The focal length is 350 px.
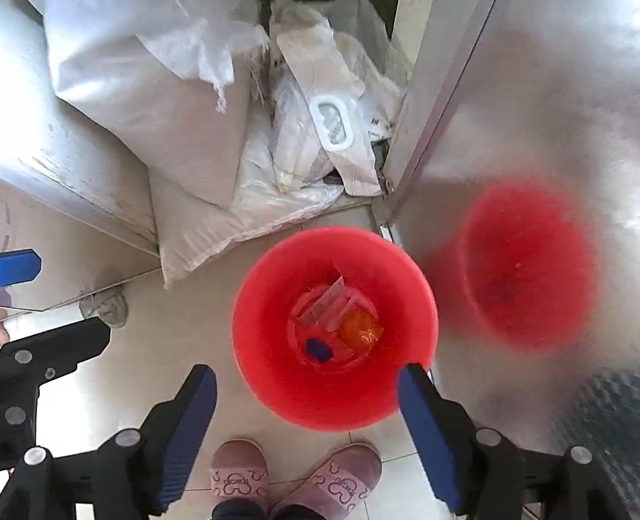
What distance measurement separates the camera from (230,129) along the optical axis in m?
0.38

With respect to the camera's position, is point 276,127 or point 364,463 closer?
point 276,127

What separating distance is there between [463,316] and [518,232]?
160 mm

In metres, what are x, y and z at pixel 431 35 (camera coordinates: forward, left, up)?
(0.191, -0.078, 0.157)

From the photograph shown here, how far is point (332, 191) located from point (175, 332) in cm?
39.0

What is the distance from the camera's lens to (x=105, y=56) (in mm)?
202

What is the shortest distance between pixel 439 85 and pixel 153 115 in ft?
0.84

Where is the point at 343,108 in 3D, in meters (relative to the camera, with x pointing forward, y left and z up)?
(0.358, -0.027, 0.171)

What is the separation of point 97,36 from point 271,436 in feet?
2.07

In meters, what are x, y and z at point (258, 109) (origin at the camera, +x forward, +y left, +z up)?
(0.444, 0.085, 0.213)

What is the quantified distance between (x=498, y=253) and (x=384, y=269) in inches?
7.67

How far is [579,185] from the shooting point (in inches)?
5.05

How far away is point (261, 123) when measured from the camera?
0.46 meters

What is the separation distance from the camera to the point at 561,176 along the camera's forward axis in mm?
140

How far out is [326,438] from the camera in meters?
0.56

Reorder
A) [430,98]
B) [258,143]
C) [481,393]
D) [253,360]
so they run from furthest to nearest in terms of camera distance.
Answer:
[258,143] > [253,360] > [481,393] > [430,98]

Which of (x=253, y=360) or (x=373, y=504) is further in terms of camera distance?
(x=373, y=504)

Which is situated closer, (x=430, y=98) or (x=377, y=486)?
(x=430, y=98)

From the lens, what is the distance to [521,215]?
0.19m

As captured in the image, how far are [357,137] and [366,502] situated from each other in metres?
0.62

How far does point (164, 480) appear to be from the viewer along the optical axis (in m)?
0.06

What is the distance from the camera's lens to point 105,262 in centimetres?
47.1

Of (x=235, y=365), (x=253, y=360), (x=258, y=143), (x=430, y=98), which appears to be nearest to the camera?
(x=430, y=98)
